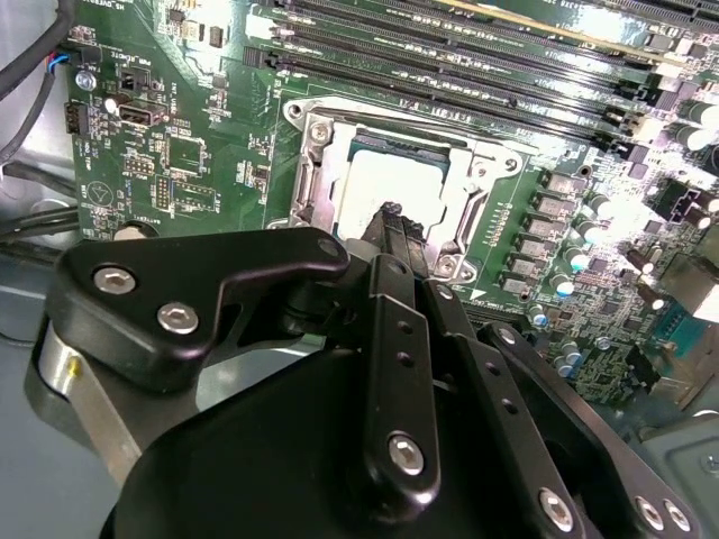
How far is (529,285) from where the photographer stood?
0.713ft

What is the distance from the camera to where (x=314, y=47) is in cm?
17.0

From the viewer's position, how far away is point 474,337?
0.352 feet

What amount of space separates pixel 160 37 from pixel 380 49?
87 millimetres

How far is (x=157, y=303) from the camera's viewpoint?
7.2 cm

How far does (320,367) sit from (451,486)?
30mm

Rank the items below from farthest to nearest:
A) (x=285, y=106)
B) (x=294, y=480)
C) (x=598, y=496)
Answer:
(x=285, y=106) > (x=598, y=496) > (x=294, y=480)

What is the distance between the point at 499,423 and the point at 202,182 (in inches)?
6.74

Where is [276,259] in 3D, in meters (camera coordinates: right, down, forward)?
(-0.018, -0.002, 0.098)

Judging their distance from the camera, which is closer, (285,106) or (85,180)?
(285,106)

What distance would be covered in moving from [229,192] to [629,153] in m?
0.166

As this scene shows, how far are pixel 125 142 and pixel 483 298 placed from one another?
0.182 m

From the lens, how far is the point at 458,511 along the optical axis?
0.066 meters

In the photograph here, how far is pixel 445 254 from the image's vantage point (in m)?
0.207

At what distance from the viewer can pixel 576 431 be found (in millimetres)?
93

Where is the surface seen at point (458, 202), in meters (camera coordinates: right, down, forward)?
(0.044, -0.028, 0.193)

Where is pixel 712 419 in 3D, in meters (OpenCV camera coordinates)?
(0.154, 0.066, 0.191)

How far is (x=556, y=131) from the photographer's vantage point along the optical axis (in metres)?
0.180

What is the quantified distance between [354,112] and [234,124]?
0.170ft

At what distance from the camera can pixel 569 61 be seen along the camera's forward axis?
16.7cm

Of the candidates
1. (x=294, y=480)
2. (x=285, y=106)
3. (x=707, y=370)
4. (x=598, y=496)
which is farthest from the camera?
(x=707, y=370)

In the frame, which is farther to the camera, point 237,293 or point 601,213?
point 601,213

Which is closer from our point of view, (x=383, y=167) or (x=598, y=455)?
(x=598, y=455)
